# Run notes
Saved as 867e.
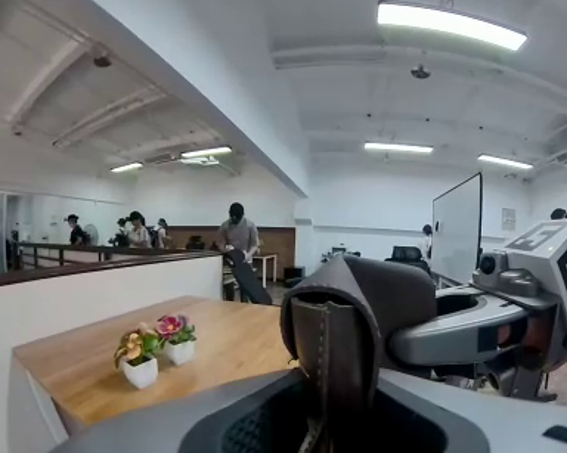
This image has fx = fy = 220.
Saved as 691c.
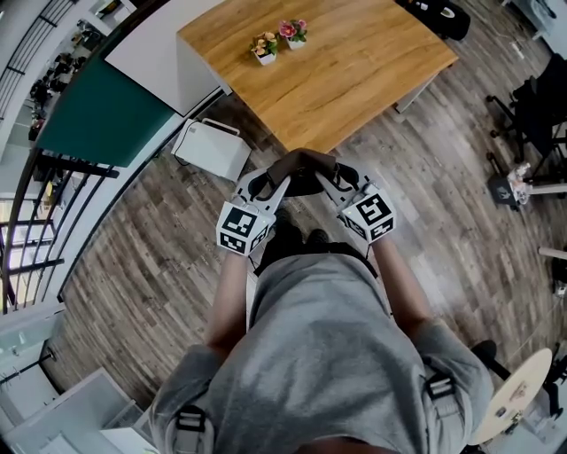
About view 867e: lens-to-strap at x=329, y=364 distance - 0.06 m
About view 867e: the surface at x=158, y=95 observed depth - 3.37 m
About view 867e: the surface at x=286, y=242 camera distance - 5.47 m
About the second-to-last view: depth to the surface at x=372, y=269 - 0.14 m
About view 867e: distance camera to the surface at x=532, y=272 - 0.11 m
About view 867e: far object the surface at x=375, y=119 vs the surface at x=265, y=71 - The surface at x=375, y=119
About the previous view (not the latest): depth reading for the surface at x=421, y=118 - 3.39 m
